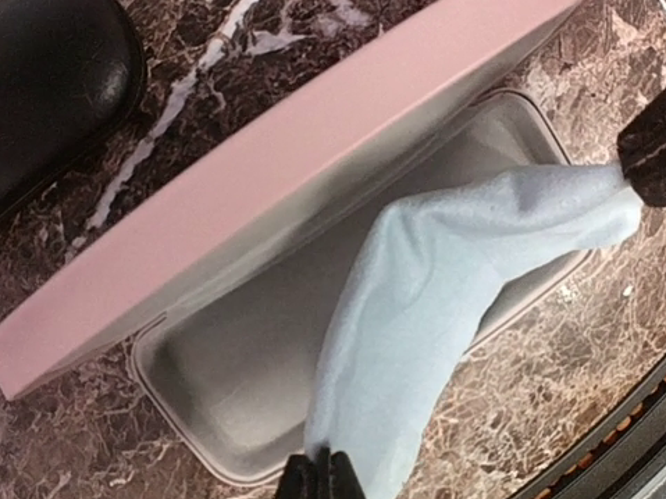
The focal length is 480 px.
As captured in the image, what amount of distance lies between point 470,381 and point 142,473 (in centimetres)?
13.4

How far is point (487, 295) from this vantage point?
0.413ft

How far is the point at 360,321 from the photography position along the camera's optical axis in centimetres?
11.1

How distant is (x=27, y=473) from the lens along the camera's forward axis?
16.7 cm

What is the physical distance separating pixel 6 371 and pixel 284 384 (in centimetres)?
10.0

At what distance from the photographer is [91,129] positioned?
12.7 cm

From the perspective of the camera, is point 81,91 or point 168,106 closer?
point 81,91

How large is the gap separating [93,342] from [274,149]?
5.4cm

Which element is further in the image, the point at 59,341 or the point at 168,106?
the point at 168,106

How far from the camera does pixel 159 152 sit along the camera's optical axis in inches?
6.08

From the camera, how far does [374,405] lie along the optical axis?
0.397 ft

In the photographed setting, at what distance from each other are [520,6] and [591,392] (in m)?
0.16

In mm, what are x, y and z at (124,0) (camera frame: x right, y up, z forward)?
(-76, 91, 146)

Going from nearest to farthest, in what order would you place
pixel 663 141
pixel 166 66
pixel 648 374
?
pixel 663 141 < pixel 166 66 < pixel 648 374

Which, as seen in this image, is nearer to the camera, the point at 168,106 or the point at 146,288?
the point at 146,288

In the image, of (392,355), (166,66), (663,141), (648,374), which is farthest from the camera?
(648,374)

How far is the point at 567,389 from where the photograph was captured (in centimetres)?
17.5

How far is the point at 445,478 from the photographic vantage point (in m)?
0.18

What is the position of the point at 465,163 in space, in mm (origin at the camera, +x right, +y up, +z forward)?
(46, 29, 159)

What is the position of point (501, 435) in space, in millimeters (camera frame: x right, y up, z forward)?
(68, -75, 175)

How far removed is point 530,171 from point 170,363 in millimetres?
129

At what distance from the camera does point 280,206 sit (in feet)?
0.27
